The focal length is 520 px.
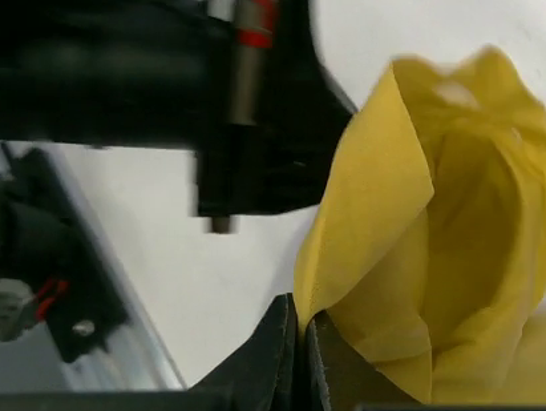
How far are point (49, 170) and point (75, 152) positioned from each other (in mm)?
28

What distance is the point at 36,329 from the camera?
0.466m

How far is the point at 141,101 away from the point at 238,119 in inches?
1.28

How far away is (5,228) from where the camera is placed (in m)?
0.380

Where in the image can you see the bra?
(453,245)

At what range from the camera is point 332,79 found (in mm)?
398

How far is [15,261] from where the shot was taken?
39.5 centimetres

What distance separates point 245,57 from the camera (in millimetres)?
166

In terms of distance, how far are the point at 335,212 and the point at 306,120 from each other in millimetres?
75

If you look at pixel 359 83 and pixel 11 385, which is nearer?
pixel 359 83

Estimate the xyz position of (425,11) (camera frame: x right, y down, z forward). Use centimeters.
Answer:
(11.2, -14.1, 38.0)

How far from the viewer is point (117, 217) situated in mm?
453

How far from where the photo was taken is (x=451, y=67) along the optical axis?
35.6 cm

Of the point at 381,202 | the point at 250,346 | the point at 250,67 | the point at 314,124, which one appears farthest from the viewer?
the point at 314,124

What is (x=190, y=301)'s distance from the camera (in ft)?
1.332

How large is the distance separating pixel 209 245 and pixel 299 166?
0.669 ft

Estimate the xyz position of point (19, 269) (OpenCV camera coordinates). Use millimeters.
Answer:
(-193, 49, 405)

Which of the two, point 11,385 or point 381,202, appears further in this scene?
point 11,385
